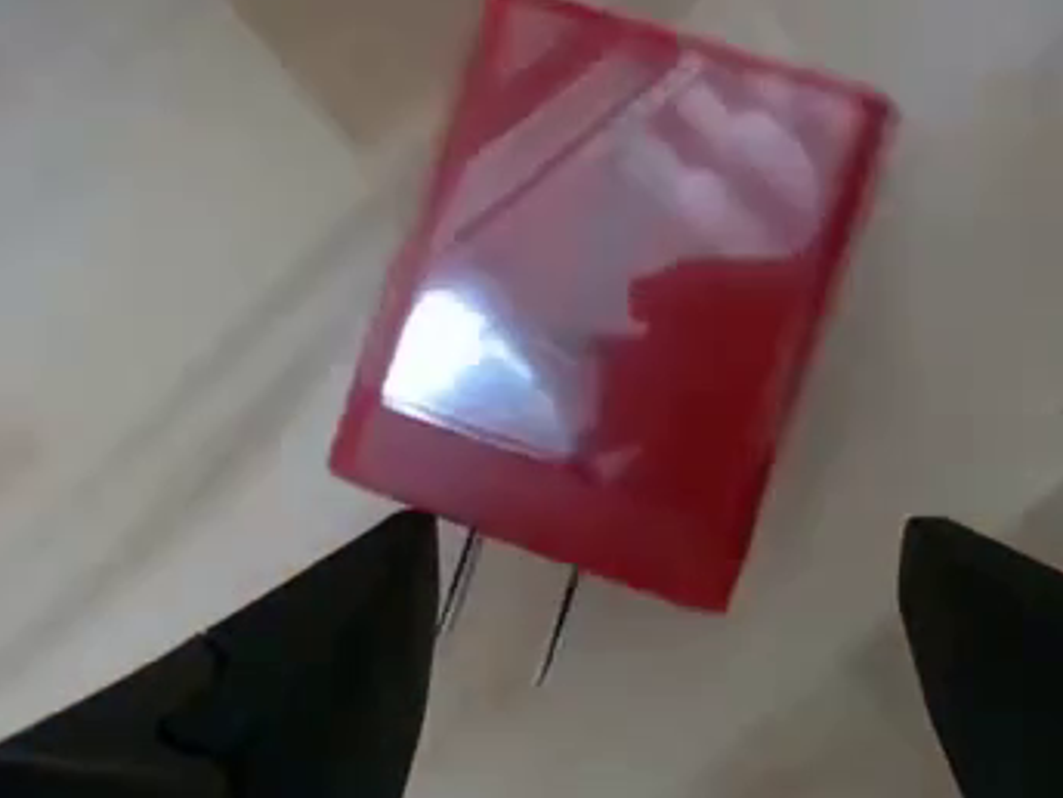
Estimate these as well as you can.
Q1. Does the glossy red plastic plug block fit in 3 centimetres of space side to side?
(A) Yes (B) No
A1. B

Q2. Depth of the glossy red plastic plug block from the viewer?
(A) 10.4 centimetres (B) 5.5 centimetres
A2. A

